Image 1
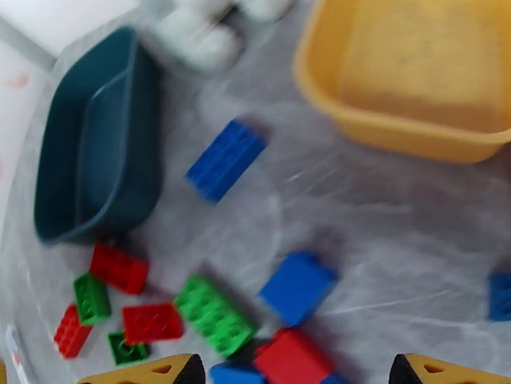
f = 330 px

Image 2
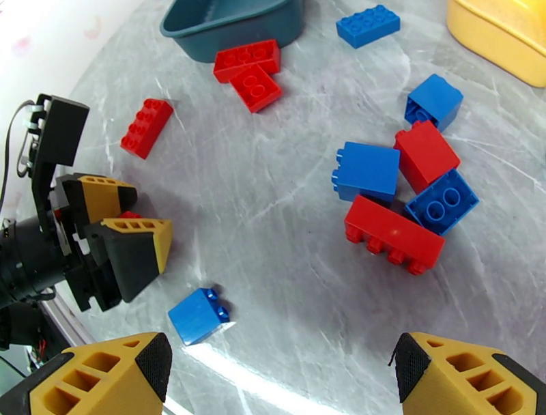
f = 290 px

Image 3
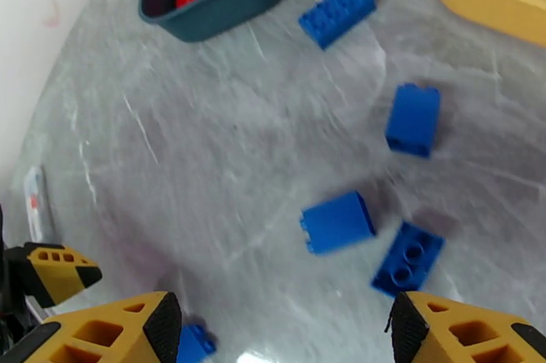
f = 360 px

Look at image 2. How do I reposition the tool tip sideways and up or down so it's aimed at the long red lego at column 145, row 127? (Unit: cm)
Left 13.9 cm; up 3.9 cm.

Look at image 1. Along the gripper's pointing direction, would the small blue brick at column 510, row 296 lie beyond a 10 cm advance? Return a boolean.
False

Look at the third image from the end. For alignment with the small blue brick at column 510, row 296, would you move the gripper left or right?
Right.

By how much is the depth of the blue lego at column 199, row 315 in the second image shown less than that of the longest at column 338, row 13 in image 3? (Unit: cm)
8.9 cm.

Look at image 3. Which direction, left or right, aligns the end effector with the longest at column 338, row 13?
Right.

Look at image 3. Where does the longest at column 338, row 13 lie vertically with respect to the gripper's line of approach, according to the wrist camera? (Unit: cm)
Up 4.8 cm.

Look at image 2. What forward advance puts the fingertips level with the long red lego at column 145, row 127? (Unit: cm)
21.4 cm.

